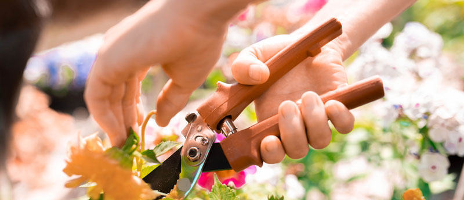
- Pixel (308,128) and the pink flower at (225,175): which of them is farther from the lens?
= pink flower at (225,175)
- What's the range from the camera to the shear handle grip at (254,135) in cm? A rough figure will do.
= 36
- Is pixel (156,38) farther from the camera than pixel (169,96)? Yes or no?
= No.
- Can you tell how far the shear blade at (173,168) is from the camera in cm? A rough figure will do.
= 36
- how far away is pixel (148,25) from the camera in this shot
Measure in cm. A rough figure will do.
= 27
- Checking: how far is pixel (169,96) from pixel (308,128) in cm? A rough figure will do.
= 10
